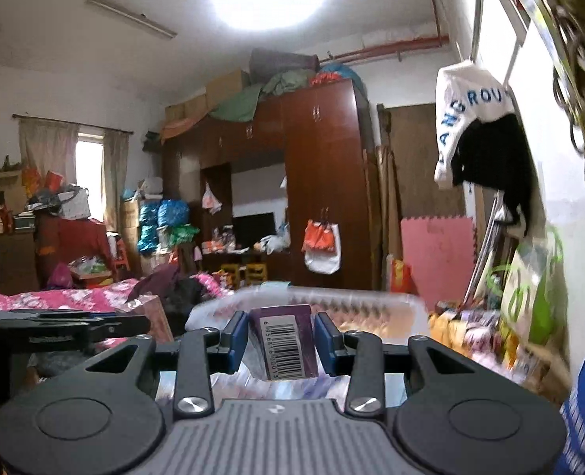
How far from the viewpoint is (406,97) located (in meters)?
2.664

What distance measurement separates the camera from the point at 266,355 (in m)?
0.124

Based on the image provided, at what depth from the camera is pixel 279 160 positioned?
3159 mm

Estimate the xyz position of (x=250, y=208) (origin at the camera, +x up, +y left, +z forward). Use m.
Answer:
(0.352, 0.509, 3.534)

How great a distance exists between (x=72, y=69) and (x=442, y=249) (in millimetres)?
4805

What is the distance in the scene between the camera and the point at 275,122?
2801 millimetres

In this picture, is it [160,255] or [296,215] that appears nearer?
[296,215]

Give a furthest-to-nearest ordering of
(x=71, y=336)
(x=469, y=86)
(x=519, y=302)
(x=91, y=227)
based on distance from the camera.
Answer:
1. (x=91, y=227)
2. (x=469, y=86)
3. (x=519, y=302)
4. (x=71, y=336)

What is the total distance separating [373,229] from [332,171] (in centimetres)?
62.3

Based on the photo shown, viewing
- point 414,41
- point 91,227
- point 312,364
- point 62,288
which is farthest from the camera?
point 91,227

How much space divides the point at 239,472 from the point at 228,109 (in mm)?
3417

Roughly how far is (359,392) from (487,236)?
1.970 metres

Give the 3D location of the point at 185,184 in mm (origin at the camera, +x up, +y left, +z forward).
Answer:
(674, 1323, 3463)

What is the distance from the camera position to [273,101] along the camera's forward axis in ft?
9.184

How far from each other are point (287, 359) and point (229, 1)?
3.137 metres

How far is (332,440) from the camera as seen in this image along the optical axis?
47 millimetres

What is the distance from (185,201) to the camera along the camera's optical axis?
136.68 inches

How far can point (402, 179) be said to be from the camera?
2734 millimetres

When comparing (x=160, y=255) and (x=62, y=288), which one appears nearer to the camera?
(x=62, y=288)

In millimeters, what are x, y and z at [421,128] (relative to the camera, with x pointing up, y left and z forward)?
(1102, -1298, 2620)

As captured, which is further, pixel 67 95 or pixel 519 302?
pixel 67 95

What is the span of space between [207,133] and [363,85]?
1.858 meters

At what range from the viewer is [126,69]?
294.0cm
